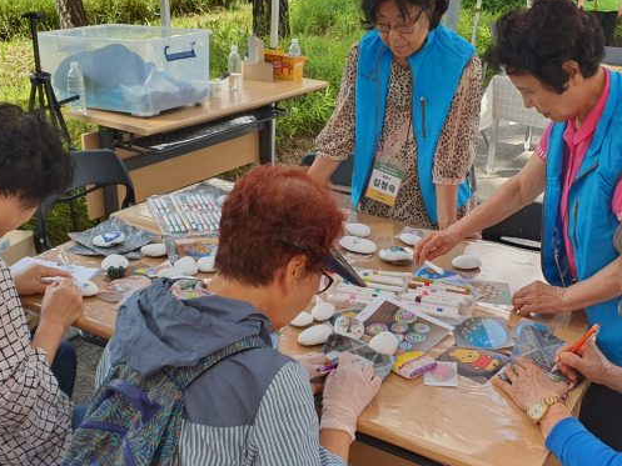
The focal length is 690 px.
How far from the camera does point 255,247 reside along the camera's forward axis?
1330 mm

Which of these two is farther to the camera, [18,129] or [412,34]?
[412,34]

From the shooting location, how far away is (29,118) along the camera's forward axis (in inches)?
71.3

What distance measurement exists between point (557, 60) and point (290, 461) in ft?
4.27

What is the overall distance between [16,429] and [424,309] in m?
1.15

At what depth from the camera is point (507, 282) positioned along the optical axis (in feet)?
7.51

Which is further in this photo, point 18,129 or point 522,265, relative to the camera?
point 522,265

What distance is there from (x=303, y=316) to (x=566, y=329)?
0.78 metres

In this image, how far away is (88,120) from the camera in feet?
12.8

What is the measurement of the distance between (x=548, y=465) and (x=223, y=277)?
1108 mm

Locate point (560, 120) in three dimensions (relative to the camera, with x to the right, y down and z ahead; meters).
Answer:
(0.73, -0.33, 2.00)

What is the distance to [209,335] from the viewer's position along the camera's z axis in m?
1.20

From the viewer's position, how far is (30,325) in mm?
3285

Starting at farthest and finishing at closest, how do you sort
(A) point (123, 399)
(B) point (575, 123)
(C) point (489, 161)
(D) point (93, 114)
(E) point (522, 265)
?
(C) point (489, 161) > (D) point (93, 114) > (E) point (522, 265) > (B) point (575, 123) > (A) point (123, 399)

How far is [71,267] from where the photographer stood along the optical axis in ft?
7.52

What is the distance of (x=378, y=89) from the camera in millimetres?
2622

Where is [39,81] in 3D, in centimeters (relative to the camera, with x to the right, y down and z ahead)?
(-141, -79, 370)

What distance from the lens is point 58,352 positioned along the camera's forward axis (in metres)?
2.26

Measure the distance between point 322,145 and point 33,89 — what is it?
1.80 m

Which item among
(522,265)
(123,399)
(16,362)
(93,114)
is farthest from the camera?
(93,114)

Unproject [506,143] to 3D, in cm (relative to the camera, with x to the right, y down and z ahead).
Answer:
(198, -91, 694)

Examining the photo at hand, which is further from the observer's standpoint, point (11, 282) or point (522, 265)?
point (522, 265)

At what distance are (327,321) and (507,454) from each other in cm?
69
